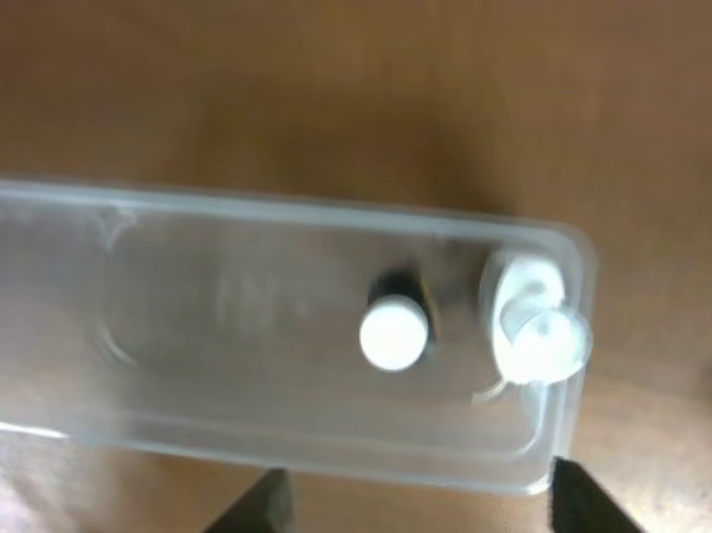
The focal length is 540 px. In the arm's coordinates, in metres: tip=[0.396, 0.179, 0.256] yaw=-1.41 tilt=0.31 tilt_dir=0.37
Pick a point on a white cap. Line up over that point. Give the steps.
White cap: pixel (395, 328)
Where the gripper would land: (423, 335)
Gap right in the image ≈ -0.013 m
Gap up in the image ≈ 0.003 m
Image right, in the arm's axes = (cos(yaw), sin(yaw)) = (cos(-1.41), sin(-1.41)) = (0.160, -0.987)
Image up, in the arm's axes = (-sin(yaw), cos(yaw)) = (0.987, 0.160)
Move = gap right · image right + gap up · image up = -0.013 · (0.160, -0.987) + 0.003 · (0.987, 0.160) = (0.001, 0.013) m
New position = tip + move = (0.396, 0.179) + (0.001, 0.013) = (0.397, 0.192) m
Distance to move = √(0.001² + 0.013²) = 0.013 m
Lined up already (within 0.02 m)? 0.013 < 0.02, so yes
